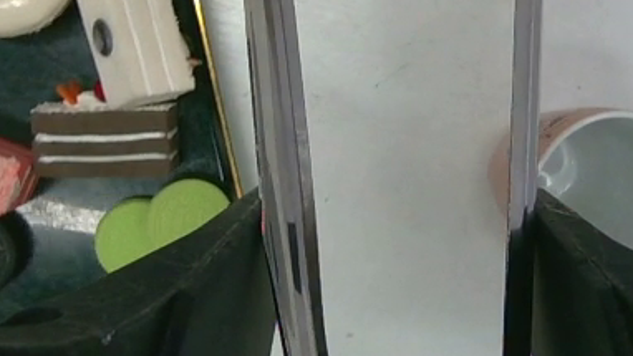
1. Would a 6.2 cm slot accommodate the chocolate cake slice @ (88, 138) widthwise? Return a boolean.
true
